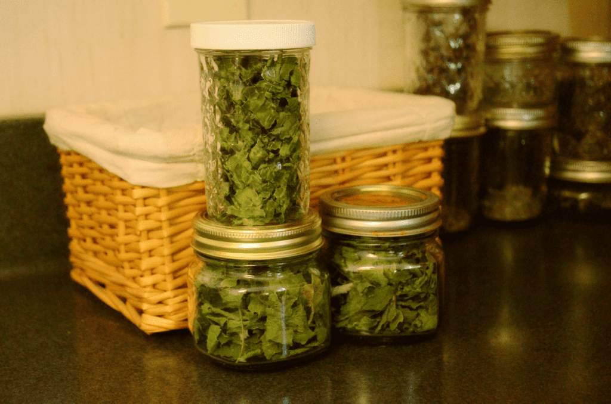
Distance (the wicker basket at pixel [160, 226], the mason jar with gold lid at pixel [258, 293]) ... 9.0 centimeters.
camera range to the mason jar with gold lid at pixel [258, 293] ... 55.3 centimeters.
measured distance the gold metal lid at pixel [257, 238] to the spot at pixel [274, 208] ... 2.2 centimeters.
the wicker basket distance from viewpoint ... 60.7 centimeters.
